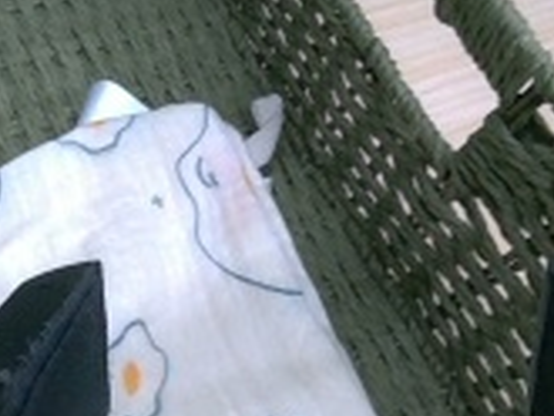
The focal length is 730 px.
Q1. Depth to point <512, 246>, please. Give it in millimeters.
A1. 197

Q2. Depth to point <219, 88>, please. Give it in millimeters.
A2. 282

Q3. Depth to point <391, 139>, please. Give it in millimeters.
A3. 230

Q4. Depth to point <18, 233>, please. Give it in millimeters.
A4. 212

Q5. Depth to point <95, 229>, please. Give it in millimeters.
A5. 223

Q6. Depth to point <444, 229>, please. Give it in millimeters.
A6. 222

